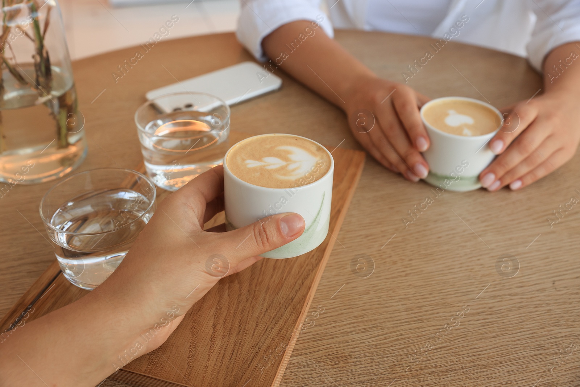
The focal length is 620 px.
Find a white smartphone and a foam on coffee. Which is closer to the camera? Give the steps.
White smartphone: at (223, 85), depth ≈ 68.7 cm
Foam on coffee: at (278, 160), depth ≈ 44.1 cm
Depths: 44.1 < 68.7
Closer to the camera: foam on coffee
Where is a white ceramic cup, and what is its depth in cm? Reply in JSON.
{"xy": [280, 202], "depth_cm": 41.0}
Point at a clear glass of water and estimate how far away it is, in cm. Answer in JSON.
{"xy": [95, 221], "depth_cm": 47.0}
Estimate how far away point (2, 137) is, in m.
0.515
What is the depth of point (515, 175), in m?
0.558
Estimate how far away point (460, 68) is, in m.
0.738
